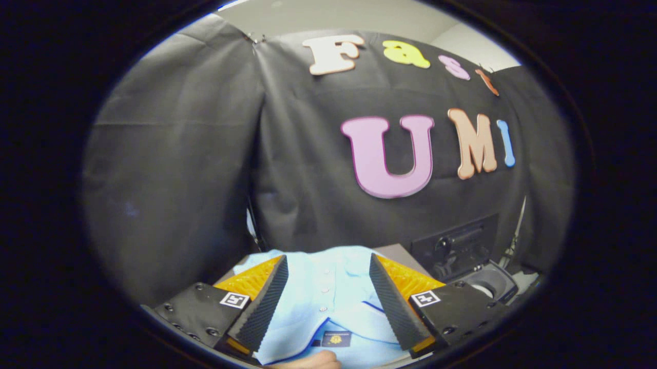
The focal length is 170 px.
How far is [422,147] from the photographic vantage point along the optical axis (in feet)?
1.626

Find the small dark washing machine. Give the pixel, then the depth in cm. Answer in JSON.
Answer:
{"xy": [464, 259], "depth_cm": 35.5}

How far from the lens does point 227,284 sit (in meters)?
0.075

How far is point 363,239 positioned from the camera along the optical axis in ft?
1.900

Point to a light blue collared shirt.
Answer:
(329, 302)

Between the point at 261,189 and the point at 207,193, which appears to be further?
the point at 261,189

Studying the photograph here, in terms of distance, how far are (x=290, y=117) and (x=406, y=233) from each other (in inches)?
25.18

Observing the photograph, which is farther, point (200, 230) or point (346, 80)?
point (346, 80)

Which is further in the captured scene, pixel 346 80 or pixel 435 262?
pixel 346 80

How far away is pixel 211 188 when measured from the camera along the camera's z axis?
0.355m

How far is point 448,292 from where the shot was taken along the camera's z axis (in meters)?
0.056

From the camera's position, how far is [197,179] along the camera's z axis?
31.7 cm

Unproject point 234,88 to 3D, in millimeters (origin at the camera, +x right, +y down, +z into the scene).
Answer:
(-343, -411, 400)

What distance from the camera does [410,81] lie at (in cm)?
46.6

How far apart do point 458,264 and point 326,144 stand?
0.621m

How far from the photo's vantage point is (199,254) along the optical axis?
285mm

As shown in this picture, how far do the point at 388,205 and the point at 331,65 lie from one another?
2.134 ft

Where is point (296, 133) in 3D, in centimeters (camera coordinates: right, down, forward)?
(-12.5, -22.5, 53.1)

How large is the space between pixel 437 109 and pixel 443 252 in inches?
22.14
